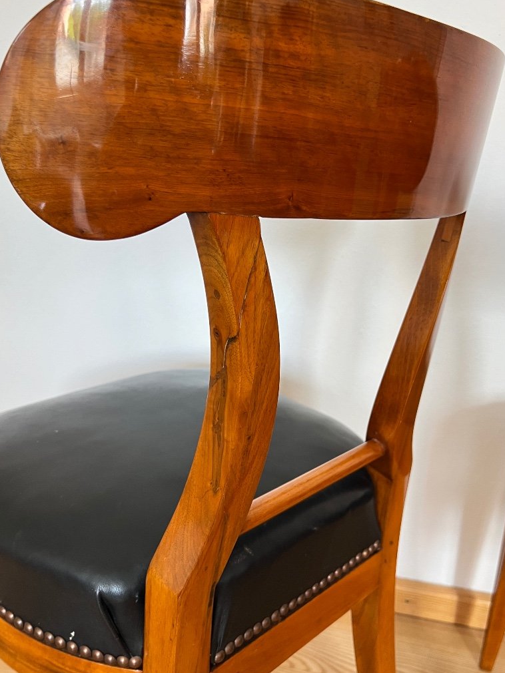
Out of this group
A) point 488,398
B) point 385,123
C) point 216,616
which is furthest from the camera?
point 488,398

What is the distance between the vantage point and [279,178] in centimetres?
39

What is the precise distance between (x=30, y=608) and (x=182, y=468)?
18cm

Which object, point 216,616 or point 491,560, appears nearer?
point 216,616

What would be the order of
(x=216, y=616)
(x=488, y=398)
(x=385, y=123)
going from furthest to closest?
(x=488, y=398) > (x=216, y=616) > (x=385, y=123)

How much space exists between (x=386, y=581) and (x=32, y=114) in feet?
2.06

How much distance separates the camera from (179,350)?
1148 mm

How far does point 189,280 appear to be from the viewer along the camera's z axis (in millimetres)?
1106

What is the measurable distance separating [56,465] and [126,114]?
15.1 inches

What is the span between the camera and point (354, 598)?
0.69 m

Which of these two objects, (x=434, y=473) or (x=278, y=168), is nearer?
(x=278, y=168)

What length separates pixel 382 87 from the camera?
0.41 metres

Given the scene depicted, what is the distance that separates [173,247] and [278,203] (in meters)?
0.72

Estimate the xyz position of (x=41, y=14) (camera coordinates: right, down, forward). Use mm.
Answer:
(-113, -172, 340)

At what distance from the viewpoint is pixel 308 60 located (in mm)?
370

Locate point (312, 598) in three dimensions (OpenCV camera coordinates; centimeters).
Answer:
(6, 26, 62)

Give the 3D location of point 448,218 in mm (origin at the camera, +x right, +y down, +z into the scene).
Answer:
(200, -121, 638)

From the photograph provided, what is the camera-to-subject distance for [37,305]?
1218mm

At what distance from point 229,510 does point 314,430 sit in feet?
0.91

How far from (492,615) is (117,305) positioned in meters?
0.85

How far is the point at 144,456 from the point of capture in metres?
0.63

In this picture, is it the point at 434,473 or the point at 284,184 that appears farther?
the point at 434,473

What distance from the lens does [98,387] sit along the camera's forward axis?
2.73ft
